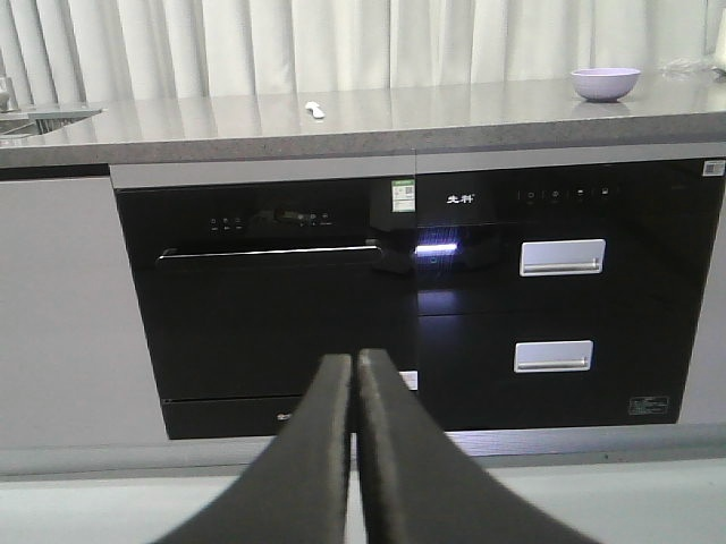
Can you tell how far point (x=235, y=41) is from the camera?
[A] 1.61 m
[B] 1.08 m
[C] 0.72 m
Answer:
[A]
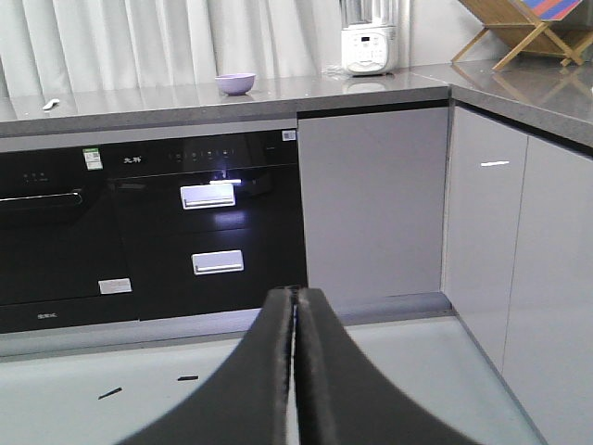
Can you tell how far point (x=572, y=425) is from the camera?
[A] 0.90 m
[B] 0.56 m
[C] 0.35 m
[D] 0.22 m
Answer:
[A]
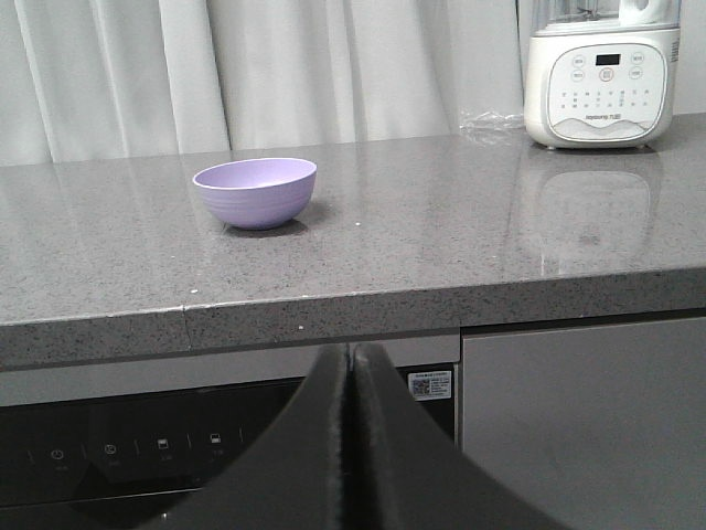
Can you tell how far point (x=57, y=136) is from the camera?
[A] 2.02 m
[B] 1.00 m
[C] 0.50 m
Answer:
[B]
